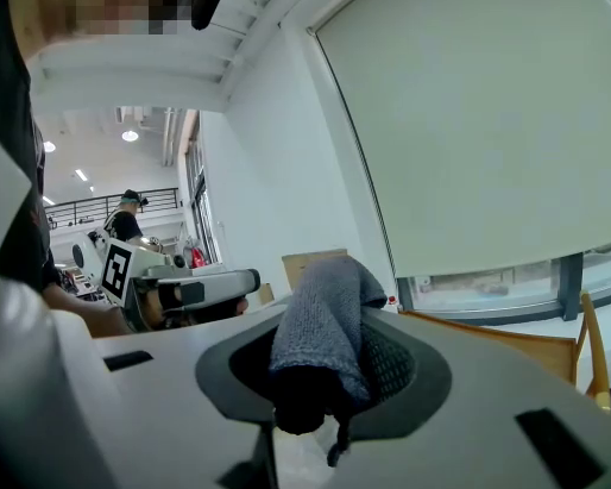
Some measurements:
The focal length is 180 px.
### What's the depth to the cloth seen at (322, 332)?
Approx. 3.1 inches

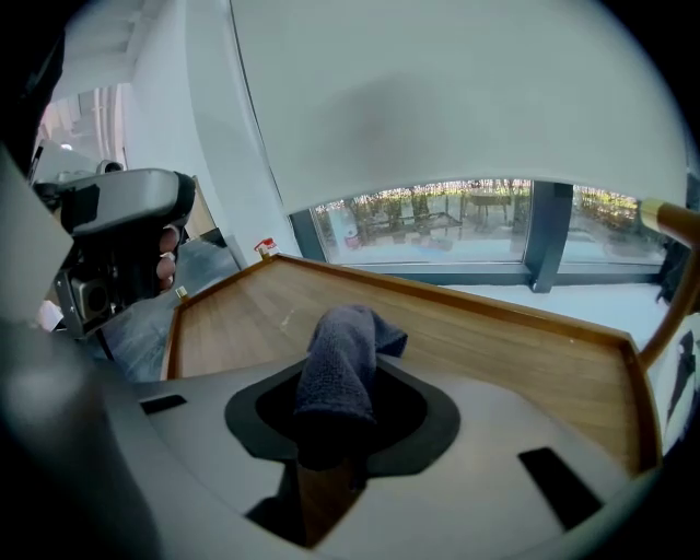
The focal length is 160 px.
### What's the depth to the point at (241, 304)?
Approx. 10.2 inches

